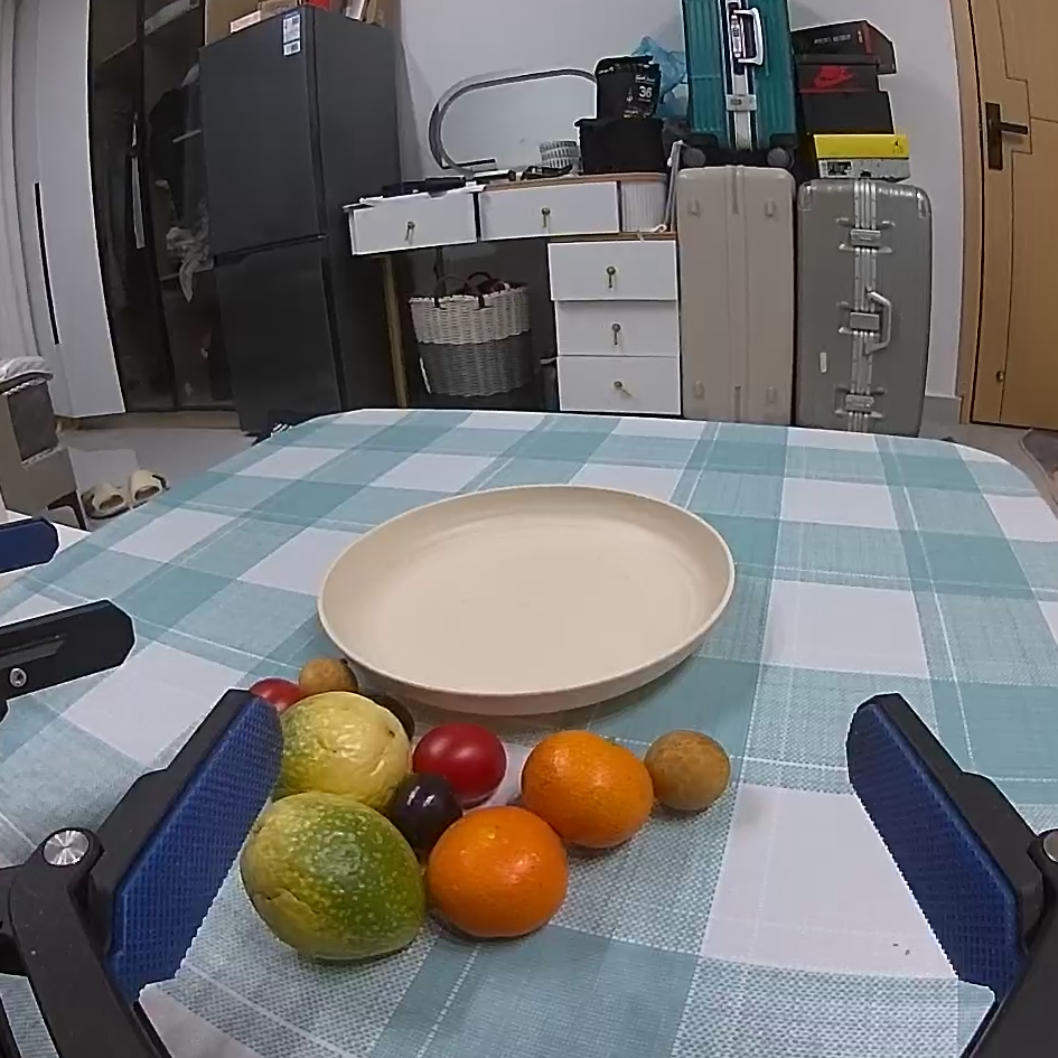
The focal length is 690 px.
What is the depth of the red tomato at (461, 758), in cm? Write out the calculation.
True span: about 2.9 cm
Edge pixels: (426, 734), (499, 783)
Apparent span = sqrt((499 - 426)^2 + (783 - 734)^2) = 88 px
Distance = focal length * true span / apparent span = 690 * 2.9 / 88 = 22.7 cm
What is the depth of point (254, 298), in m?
2.582
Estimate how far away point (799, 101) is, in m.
1.804
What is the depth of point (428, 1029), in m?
0.142
